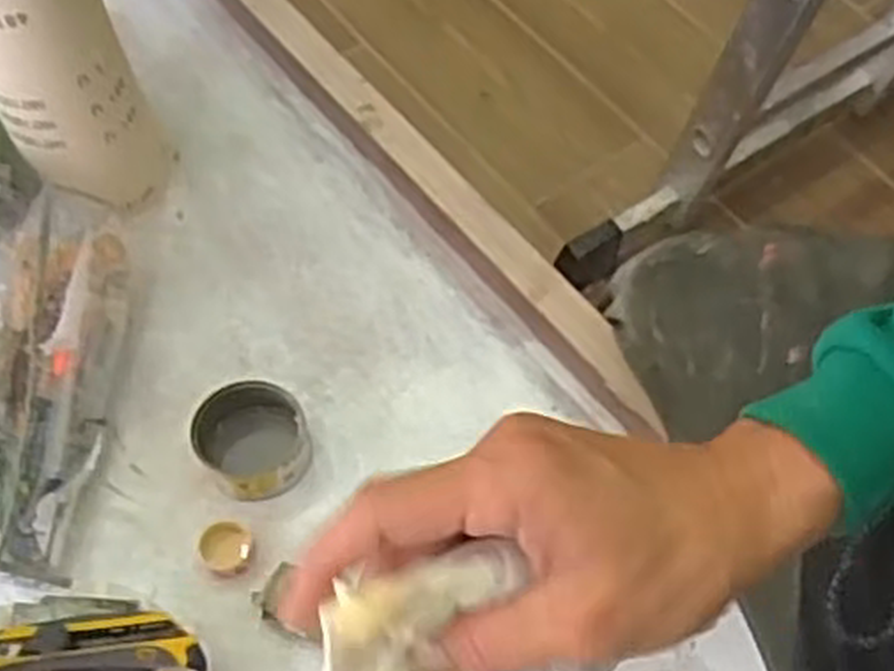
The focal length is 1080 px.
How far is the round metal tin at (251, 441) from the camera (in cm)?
81.8
